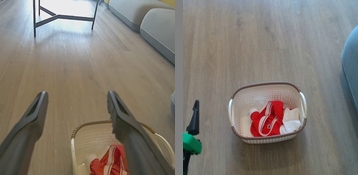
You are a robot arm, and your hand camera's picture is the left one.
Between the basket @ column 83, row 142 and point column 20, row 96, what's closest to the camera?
the basket @ column 83, row 142
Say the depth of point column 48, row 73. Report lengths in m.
0.949 m
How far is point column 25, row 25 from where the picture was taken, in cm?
149.8 cm
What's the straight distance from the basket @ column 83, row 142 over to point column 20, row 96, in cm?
42.7 cm
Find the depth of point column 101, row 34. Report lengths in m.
1.639 m
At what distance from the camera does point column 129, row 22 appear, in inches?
75.7 in
